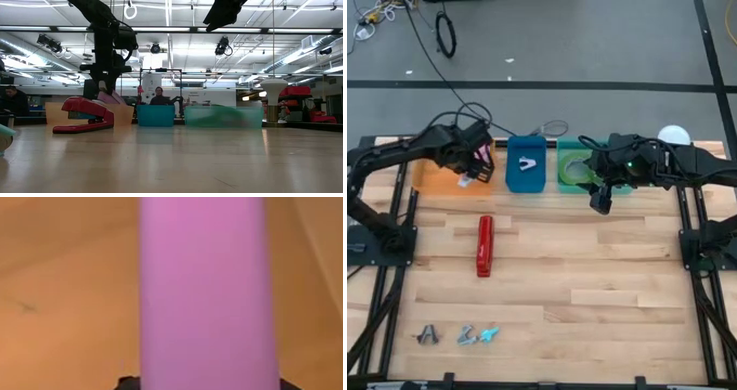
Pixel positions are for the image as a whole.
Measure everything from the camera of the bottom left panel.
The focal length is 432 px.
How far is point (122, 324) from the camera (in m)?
0.21
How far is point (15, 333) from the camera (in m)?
0.22
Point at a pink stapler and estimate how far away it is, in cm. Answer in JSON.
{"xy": [205, 282], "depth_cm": 9.6}
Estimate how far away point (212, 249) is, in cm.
9.7
